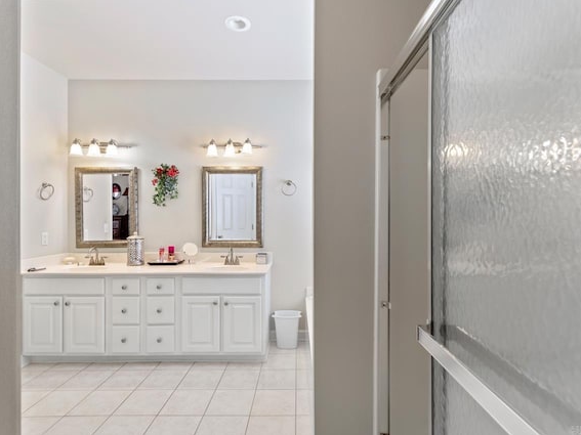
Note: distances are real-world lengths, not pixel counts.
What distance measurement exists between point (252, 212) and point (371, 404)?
8.04 ft

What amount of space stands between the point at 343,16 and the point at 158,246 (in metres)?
2.92

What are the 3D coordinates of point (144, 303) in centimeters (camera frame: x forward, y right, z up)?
(339, -126, -74)

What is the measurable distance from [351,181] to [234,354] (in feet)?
7.16

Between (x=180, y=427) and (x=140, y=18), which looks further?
(x=140, y=18)

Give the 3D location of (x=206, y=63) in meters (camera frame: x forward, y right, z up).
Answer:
(3.58, -0.77, 1.41)

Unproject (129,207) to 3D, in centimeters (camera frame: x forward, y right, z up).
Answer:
(395, -162, 10)

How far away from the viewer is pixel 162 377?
314 centimetres

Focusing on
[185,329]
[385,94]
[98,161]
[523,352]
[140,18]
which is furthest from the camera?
[98,161]

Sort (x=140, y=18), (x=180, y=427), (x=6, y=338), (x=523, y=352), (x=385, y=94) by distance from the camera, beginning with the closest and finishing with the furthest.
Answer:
(x=523, y=352) → (x=6, y=338) → (x=385, y=94) → (x=180, y=427) → (x=140, y=18)

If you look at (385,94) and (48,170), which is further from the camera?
(48,170)

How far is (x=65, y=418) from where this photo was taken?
8.29 ft

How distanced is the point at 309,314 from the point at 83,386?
71.9 inches

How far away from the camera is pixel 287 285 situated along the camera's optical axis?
397cm

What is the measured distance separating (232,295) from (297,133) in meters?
1.73

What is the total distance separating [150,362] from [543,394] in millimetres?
3385

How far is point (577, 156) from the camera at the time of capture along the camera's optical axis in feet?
1.96

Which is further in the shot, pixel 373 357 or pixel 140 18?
pixel 140 18

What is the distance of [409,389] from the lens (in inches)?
65.2

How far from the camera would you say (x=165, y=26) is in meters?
2.93

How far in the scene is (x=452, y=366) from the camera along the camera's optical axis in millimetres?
958

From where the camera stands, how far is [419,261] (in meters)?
1.64

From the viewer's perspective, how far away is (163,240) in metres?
3.96
